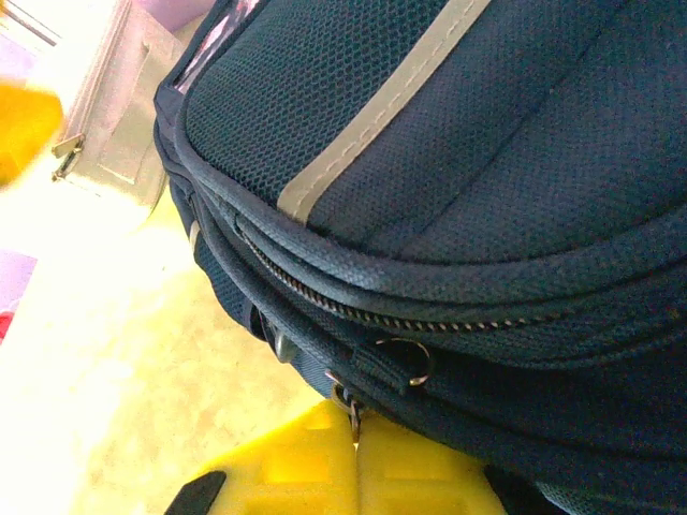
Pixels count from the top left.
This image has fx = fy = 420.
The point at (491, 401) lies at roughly 7.0 centimetres from the camera.
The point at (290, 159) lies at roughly 8.8 centimetres from the camera.
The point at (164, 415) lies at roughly 28.7 centimetres from the camera.
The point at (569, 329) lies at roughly 6.4 centimetres from the camera.
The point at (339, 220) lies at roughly 7.8 centimetres from the camera.
